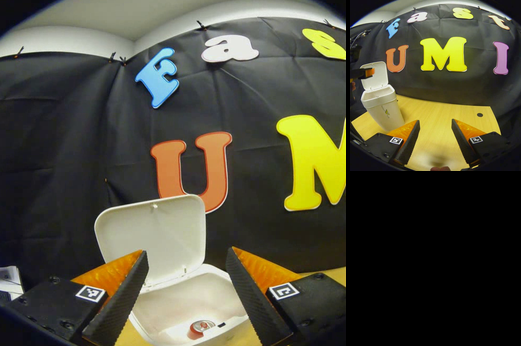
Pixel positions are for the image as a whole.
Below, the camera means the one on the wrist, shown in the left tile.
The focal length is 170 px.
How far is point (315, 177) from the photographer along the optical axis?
334mm

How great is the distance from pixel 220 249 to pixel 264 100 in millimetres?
572

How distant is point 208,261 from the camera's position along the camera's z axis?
54.0 cm

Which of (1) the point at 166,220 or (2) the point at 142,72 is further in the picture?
(2) the point at 142,72

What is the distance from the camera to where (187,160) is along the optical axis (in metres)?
0.56

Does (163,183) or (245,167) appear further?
(163,183)

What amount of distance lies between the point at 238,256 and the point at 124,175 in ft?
2.06

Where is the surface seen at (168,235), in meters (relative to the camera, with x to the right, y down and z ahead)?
(-0.008, 0.114, 0.256)

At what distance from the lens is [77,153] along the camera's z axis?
66.5 centimetres

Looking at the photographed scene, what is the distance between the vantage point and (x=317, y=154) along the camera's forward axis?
1.073 feet

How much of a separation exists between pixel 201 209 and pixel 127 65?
986 millimetres

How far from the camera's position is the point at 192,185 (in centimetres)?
55.5

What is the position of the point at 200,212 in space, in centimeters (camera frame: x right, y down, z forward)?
(4.7, 7.6, 28.3)

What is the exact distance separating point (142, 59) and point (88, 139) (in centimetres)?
54.6

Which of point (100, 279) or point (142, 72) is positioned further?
point (142, 72)

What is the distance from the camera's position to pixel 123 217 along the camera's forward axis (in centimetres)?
21.8

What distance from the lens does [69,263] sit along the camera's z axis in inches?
23.10

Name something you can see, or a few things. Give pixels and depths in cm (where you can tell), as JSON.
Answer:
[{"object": "pop can", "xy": [200, 327]}, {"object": "lid", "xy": [152, 237], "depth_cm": 24.1}]
